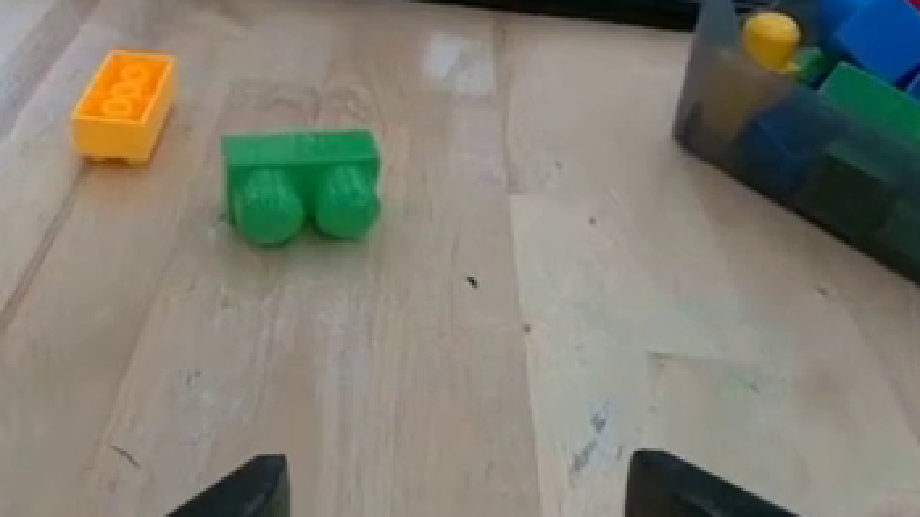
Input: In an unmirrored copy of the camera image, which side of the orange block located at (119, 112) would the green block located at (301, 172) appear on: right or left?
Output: Right.
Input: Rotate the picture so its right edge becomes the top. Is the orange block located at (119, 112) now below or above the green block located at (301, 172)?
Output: Below.
